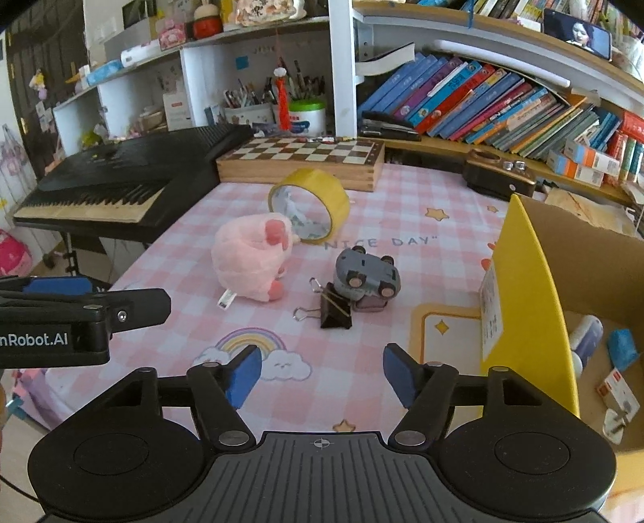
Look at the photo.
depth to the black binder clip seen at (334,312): 0.265 meters
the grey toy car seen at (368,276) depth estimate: 0.255 meters
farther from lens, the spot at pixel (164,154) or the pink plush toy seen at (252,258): the spot at pixel (164,154)
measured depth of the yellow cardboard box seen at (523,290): 0.168 meters
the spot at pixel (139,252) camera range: 1.093 meters
